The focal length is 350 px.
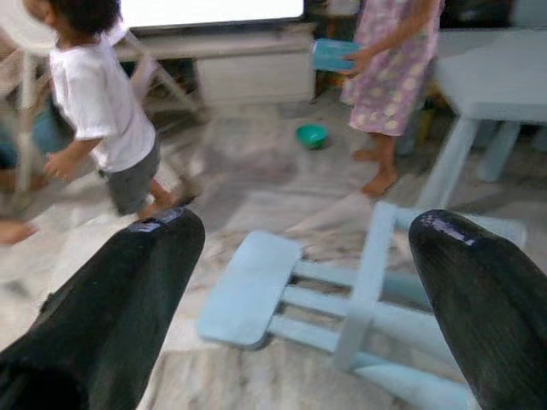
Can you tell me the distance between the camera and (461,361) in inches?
3.10

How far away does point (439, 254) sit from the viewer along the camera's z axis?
3.29 inches

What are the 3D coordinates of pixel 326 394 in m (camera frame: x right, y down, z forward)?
(0.122, 0.447, 0.797)

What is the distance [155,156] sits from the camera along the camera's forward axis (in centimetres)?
93.7

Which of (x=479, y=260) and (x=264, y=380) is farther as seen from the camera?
(x=264, y=380)

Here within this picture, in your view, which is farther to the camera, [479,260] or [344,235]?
[344,235]

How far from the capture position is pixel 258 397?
0.798 metres

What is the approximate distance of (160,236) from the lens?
0.076 m

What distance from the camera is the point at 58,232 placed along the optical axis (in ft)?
3.810

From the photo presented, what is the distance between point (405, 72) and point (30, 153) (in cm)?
122.1

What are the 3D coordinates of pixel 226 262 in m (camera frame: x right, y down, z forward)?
(-0.147, 0.189, 1.059)

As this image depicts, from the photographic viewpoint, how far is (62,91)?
73.1 centimetres

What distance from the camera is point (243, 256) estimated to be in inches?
40.67

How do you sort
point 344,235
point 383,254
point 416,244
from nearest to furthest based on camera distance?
point 416,244
point 383,254
point 344,235

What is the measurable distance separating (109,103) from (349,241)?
0.769 meters

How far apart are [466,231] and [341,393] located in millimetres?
847

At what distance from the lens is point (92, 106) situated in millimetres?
730

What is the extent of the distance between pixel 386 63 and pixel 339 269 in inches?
23.36

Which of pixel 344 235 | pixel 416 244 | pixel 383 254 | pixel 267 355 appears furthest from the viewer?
pixel 344 235

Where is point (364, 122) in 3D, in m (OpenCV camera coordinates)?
(0.286, -0.248, 1.094)

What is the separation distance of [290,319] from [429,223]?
34.94 inches

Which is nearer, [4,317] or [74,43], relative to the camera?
[74,43]

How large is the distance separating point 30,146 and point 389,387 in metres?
1.285
